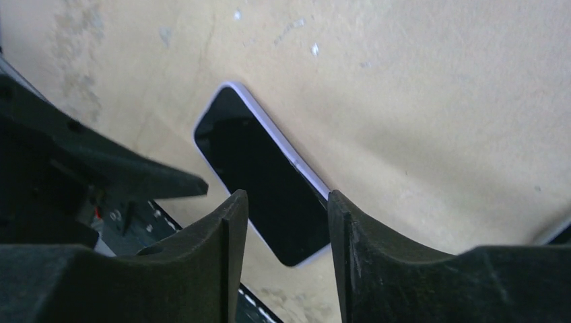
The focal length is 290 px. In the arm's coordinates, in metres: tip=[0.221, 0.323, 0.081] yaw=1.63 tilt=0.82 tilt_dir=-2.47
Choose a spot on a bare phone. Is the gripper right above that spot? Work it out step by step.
Bare phone: pixel (256, 163)
Spot straight below the gripper: (340, 166)
Offset right in the picture ≈ -0.065 m
Offset up in the picture ≈ -0.004 m
Picture right, in the arm's axes = (cos(yaw), sin(yaw)) = (cos(1.63), sin(1.63)) = (-0.059, 0.998)
Picture up, in the arm's axes = (-sin(yaw), cos(yaw)) = (-0.998, -0.059)
Move = offset right × picture right + offset up × picture up = -0.065 × (-0.059, 0.998) + (-0.004) × (-0.998, -0.059) = (0.008, -0.065) m
Goal = tip + move = (0.221, 0.323) + (0.008, -0.065) = (0.229, 0.258) m
Distance to move = √(0.008² + (-0.065)²) = 0.065 m
Lined up (within 0.02 m)? 0.065 ≥ 0.02, so no
